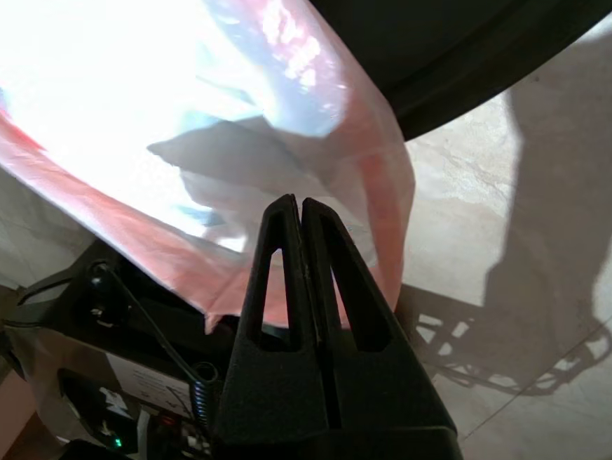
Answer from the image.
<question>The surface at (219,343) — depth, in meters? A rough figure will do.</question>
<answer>I'd say 0.38 m.</answer>
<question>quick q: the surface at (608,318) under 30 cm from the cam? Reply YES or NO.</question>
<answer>NO</answer>
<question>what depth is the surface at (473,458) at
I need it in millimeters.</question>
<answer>It's 876 mm away.</answer>
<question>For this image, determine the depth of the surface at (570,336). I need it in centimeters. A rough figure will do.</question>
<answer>57 cm.</answer>
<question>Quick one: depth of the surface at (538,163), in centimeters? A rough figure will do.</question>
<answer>42 cm from the camera.</answer>
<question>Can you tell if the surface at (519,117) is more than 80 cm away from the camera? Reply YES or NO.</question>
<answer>NO</answer>
